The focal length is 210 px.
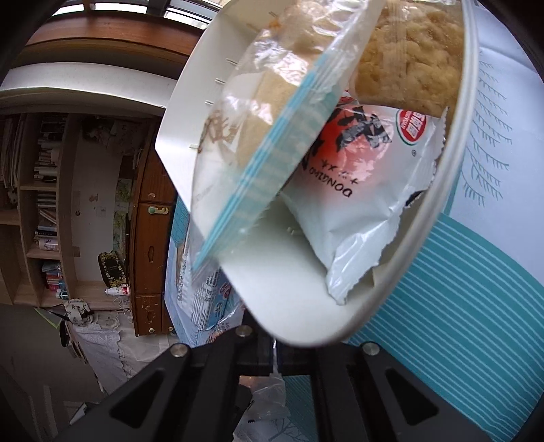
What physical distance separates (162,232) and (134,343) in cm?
81.5

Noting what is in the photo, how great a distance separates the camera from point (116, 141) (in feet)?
2.66

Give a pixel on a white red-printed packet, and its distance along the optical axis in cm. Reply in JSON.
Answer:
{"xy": [357, 190], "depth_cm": 7.0}

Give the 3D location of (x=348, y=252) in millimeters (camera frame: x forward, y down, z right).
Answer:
(72, 7, 27)

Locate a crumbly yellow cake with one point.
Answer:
(415,61)

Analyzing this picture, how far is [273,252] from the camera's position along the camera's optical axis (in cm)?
8.5

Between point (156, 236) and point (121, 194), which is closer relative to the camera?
point (156, 236)

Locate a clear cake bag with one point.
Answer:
(272, 136)

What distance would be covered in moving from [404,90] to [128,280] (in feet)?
3.88

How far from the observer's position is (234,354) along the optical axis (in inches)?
2.49

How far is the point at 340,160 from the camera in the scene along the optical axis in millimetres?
72

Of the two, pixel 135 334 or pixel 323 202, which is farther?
pixel 135 334

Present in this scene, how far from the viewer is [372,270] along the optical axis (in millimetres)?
66

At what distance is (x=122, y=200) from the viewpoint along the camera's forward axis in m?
1.06

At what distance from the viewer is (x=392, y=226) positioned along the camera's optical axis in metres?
0.07

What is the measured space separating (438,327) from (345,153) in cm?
10.5

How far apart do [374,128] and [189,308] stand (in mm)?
244

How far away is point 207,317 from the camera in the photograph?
0.21 metres

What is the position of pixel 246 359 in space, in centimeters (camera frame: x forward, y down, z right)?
(6.5, 4.5, -0.9)
